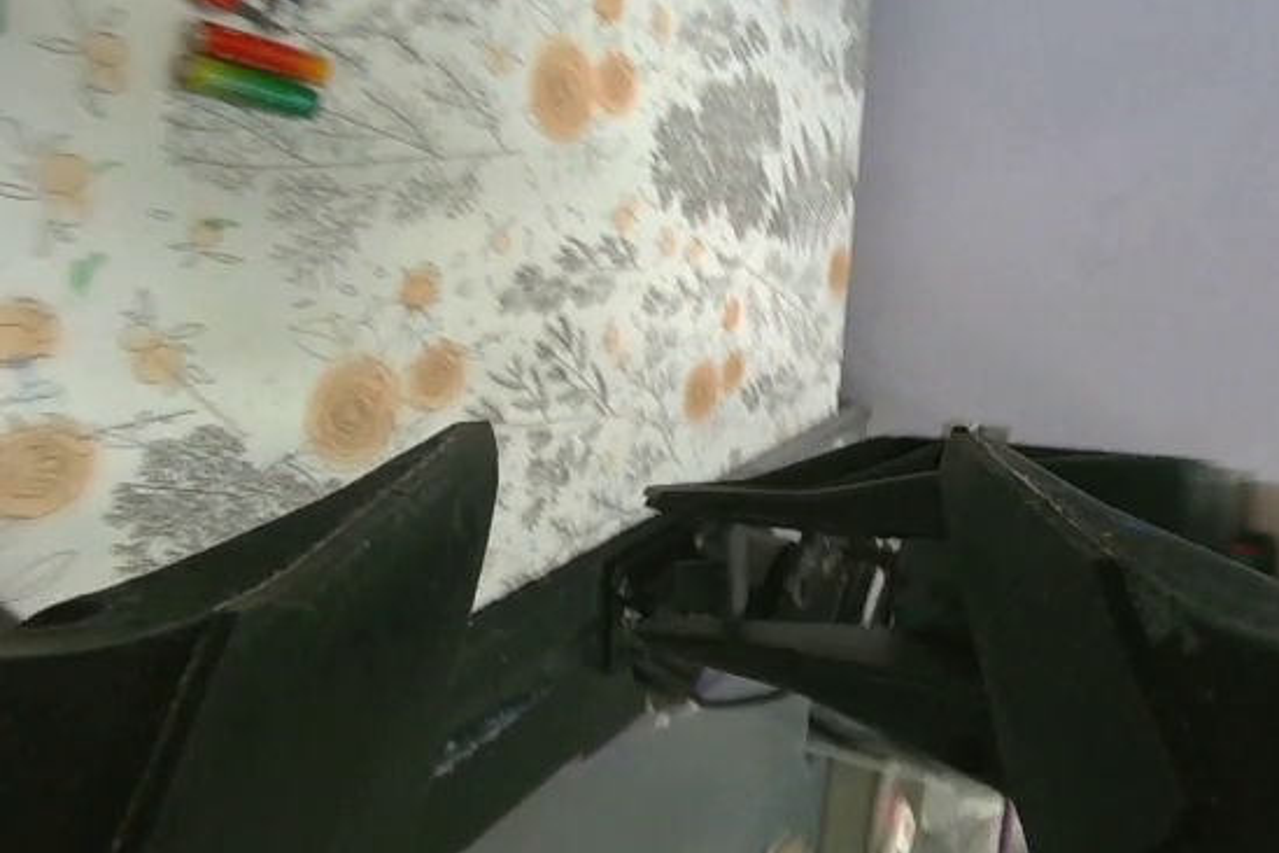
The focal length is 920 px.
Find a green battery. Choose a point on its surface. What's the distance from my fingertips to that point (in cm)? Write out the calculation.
Where the fingertips would meet: at (718, 450), depth ≈ 14.9 cm
Green battery: at (203, 75), depth ≈ 26.7 cm
Ahead = object depth - fingertip depth = 26.7 - 14.9 = 11.8 cm
Right of the fingertips ≈ -15.3 cm
Down from the fingertips ≈ -9.6 cm
Distance = sqrt(ahead^2 + right^2 + down^2) = sqrt(11.8^2 + (-15.3)^2 + (-9.6)^2) = 21.6 cm
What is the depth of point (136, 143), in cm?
26.0
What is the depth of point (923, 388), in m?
0.796
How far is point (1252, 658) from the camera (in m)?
0.062
